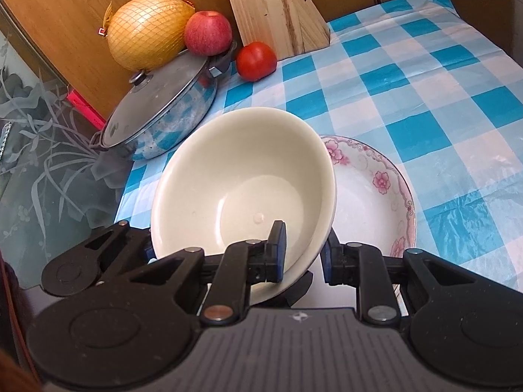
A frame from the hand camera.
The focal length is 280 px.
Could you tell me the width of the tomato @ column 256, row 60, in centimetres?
My estimate is 7.0 cm.
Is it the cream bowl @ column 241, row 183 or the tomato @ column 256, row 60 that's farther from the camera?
I think the tomato.
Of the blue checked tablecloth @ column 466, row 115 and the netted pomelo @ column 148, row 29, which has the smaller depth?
The blue checked tablecloth is closest.
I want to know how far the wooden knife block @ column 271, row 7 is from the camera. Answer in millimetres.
It's roughly 403 mm from the lens.
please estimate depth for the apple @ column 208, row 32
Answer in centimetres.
That's 38.2 cm.
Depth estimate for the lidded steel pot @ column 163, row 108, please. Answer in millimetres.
Approximately 361 mm.
